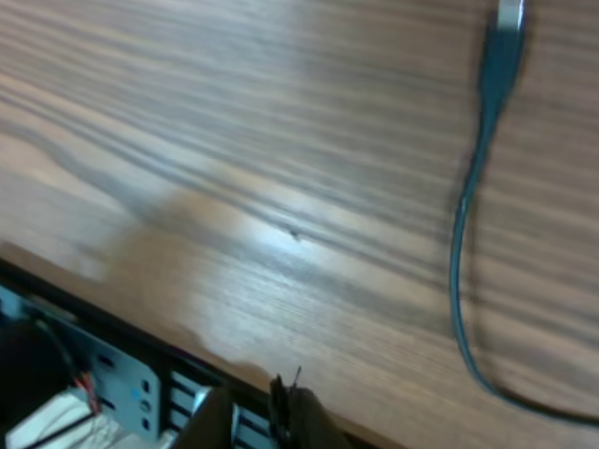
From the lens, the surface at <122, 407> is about 12 in away.
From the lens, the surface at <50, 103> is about 11 in away.
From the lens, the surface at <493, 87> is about 7 in away.
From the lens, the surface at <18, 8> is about 10 in away.
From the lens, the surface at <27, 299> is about 13 in away.
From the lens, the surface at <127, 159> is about 11 in away.
